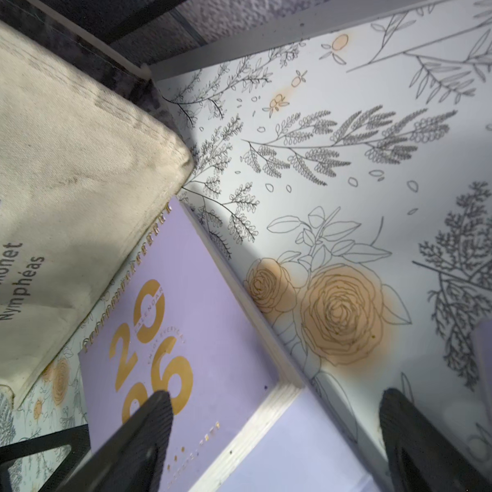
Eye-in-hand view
Q: I need to center on the lilac cover at (234, 371). Shift left or right?
A. right
B. left
A: B
Q: Please tell me the depth of the lilac cover at (234, 371) as seen from the camera.
A. 72 mm
B. 41 mm
C. 125 mm
D. 217 mm
A: C
